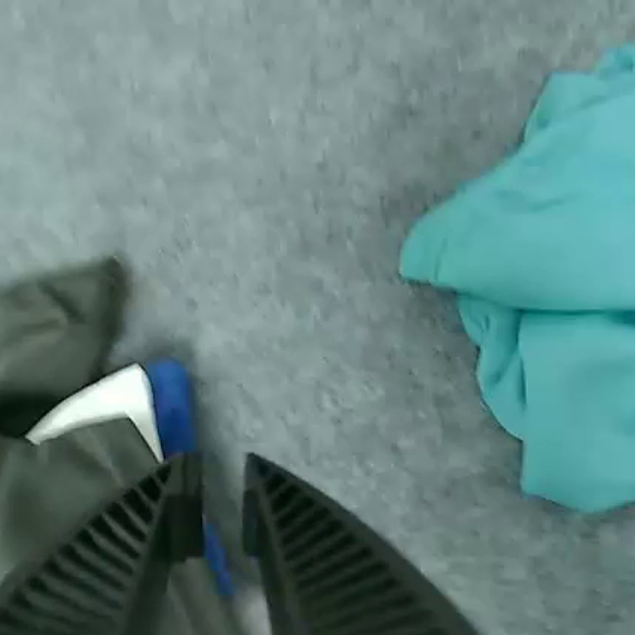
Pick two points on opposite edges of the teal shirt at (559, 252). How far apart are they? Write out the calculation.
Real span ≈ 18.0 cm
Endpoints: (559, 75), (559, 501)
Apparent span = 501 − 75 = 426 px
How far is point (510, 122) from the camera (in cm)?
30.1
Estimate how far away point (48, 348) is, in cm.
28.6
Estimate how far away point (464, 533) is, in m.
0.28
